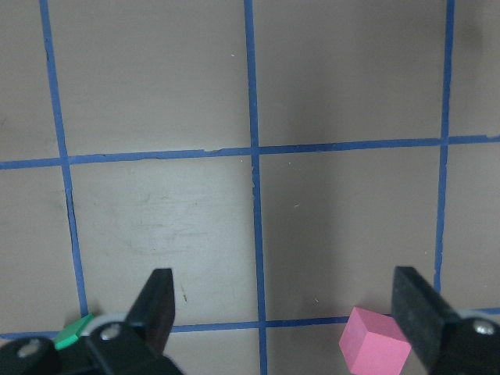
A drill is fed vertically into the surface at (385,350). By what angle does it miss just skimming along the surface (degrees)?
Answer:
88 degrees
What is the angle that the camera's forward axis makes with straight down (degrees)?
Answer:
10 degrees
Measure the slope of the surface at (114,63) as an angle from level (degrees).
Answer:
0 degrees
